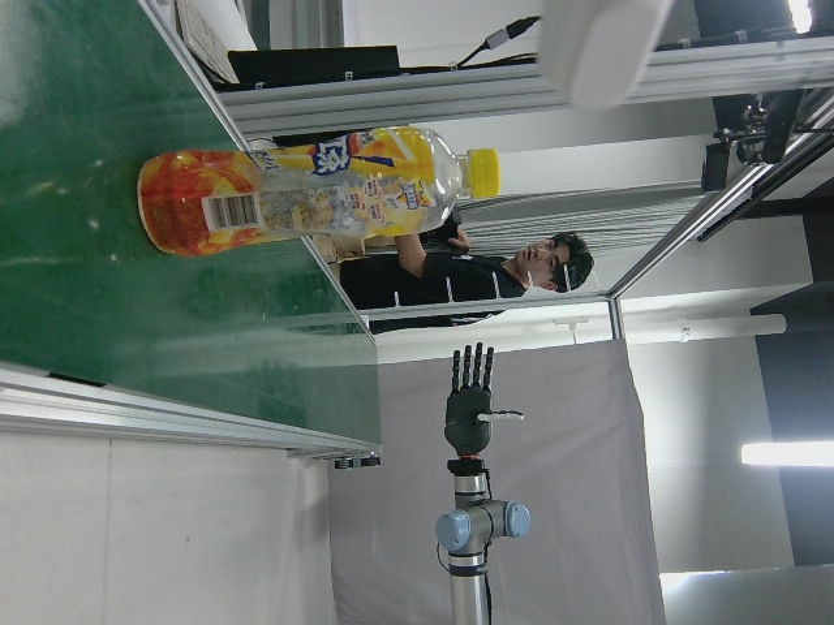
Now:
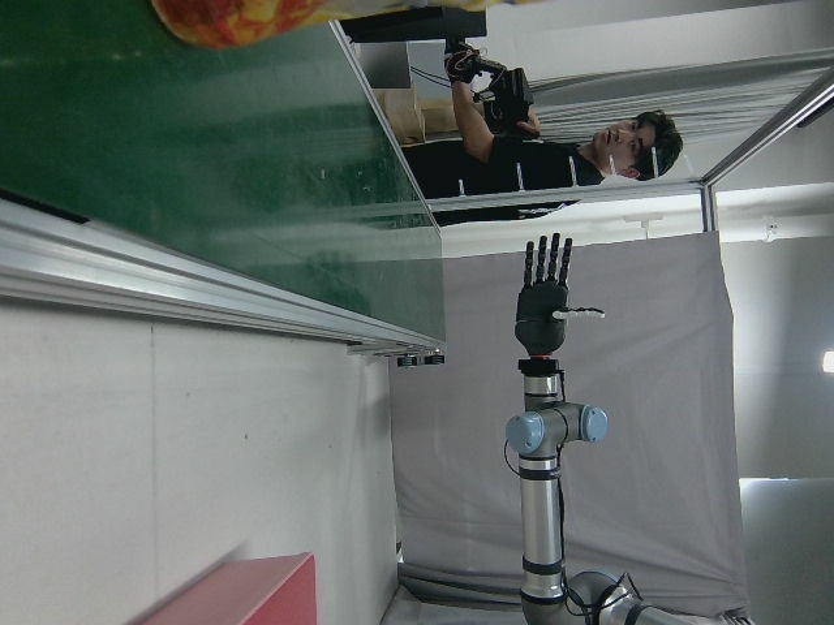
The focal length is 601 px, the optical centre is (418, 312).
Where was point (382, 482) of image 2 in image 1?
[319, 587]
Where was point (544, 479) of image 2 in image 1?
[471, 575]
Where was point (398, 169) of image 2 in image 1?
[332, 296]
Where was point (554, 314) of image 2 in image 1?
[479, 416]
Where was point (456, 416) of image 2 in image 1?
[393, 516]
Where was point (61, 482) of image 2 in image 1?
[28, 581]
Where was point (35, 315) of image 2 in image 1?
[19, 435]
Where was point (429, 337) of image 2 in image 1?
[364, 441]
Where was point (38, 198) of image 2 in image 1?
[82, 377]
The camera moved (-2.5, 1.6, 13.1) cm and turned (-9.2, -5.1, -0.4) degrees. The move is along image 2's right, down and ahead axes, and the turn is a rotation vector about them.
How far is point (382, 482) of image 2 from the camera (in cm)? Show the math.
In image 1: (319, 587)
Lens distortion: small
Without the rotation = (319, 587) rotated by (9.2, 5.1, 0.4) degrees = (376, 475)
Parallax in y = 475 − 482 = -7 px, too small to triangulate
Depth ≈ 159.8 cm
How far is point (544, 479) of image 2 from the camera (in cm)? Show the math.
In image 1: (471, 575)
Lens distortion: small
Without the rotation = (471, 575) rotated by (9.2, 5.1, 0.4) degrees = (520, 469)
Parallax in x = 520 − 544 = -24 px
Pixels from centre = 520 − 418 = 102 px
Depth = (focal length × move right − pixels from centre × move ahead) ÷ parallax = (601 × (-2.5) − 102 × 13.1) ÷ (-24) = (-1502.5 − 1336.2) ÷ (-24) = -2838.7 ÷ (-24) = 118.3 cm
